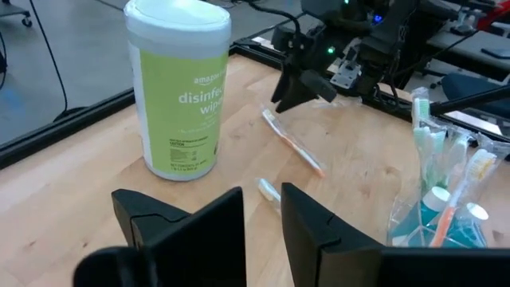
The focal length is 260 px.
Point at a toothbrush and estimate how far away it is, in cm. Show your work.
Position in the image: (482, 160)
Endpoints: (435, 234), (488, 152)
Apparent size = sqrt((488 - 435)^2 + (234 - 152)^2) = 98 px
Actual size ≈ 10.1 cm
Depth = focal length * actual size / apparent size = 260 * 10.1 / 98 = 26.8 cm
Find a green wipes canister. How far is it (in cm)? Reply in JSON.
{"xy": [178, 28], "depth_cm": 23.0}
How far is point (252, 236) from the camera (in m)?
0.33
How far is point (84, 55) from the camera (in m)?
2.40
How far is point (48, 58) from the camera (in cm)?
226.7
